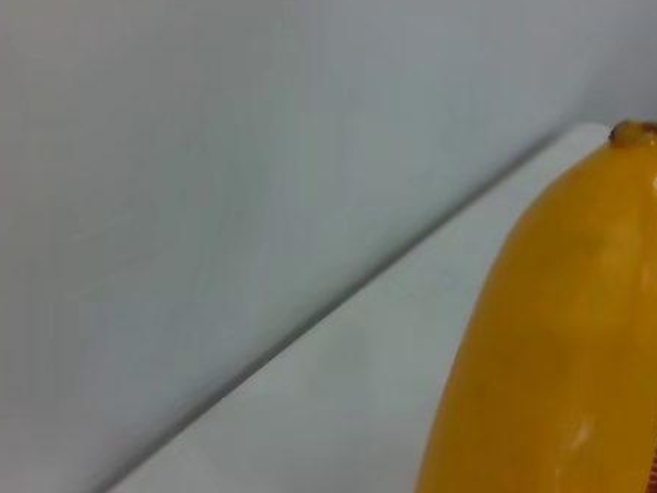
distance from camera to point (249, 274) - 0.488 meters
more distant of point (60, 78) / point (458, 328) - Point (458, 328)
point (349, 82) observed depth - 0.467 meters
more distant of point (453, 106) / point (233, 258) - Point (453, 106)
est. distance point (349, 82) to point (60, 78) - 0.189 meters
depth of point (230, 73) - 0.384 meters
